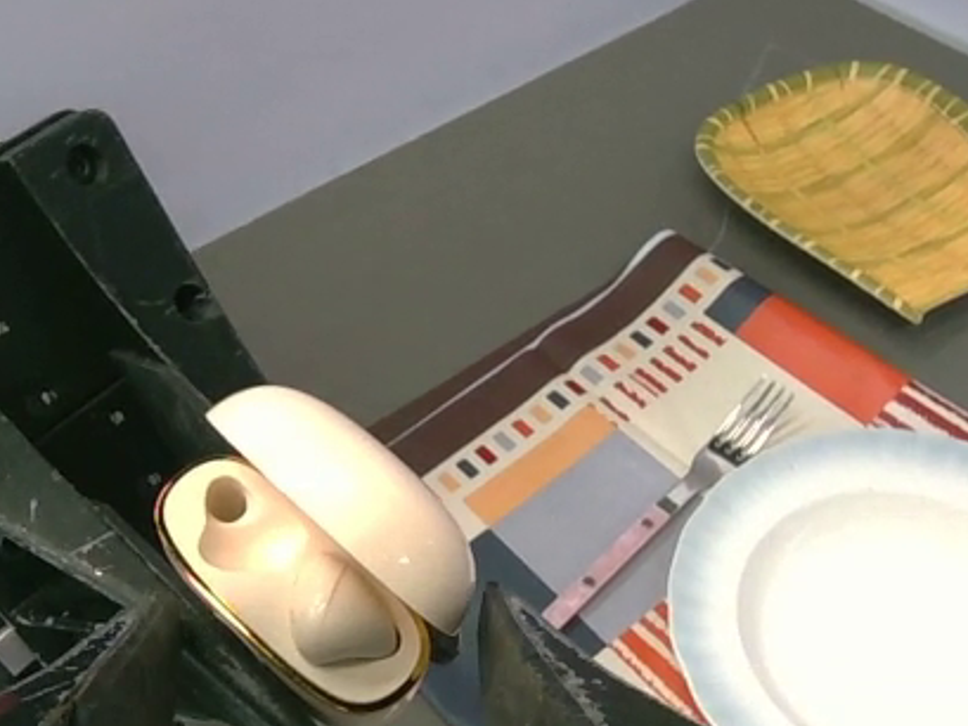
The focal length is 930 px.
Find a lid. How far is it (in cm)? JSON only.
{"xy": [339, 476], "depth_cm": 14.5}
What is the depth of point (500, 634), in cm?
13.0
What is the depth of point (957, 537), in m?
0.44
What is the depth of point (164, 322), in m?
0.18
